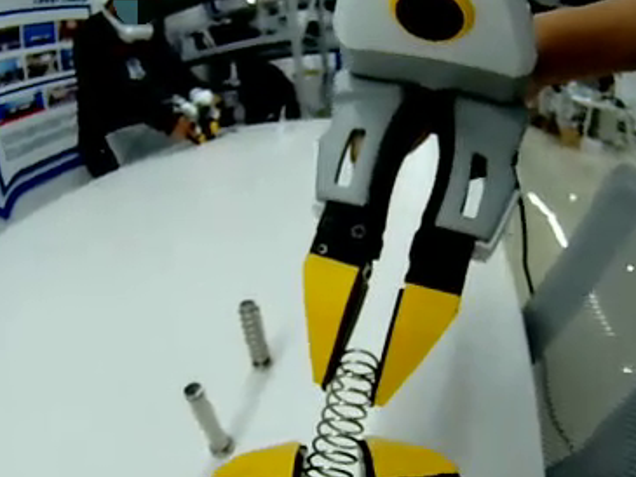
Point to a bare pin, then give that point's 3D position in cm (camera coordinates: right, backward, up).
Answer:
(209, 420), at (-6.3, -18.8, -10.4)

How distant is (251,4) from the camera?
295.6 centimetres

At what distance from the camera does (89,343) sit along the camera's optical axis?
31.2 centimetres

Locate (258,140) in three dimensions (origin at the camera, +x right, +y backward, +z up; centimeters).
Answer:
(-20.8, -126.1, 34.9)

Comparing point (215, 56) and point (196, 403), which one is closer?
point (196, 403)

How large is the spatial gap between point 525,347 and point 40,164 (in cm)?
257.6

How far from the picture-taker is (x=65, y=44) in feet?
6.04

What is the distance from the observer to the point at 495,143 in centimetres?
13.0

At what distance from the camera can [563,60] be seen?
166 millimetres

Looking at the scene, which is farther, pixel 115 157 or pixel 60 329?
pixel 115 157

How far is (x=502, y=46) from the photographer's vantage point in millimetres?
103

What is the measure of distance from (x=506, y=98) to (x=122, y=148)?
147.3 centimetres

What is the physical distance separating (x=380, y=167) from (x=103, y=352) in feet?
1.02

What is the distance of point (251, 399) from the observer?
244 millimetres

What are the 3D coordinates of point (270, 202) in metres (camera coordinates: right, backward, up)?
(-0.079, -0.621, 0.061)

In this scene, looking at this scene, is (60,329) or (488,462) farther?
(60,329)

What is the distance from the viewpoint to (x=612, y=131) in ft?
11.43

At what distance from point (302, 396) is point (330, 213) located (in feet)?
0.53
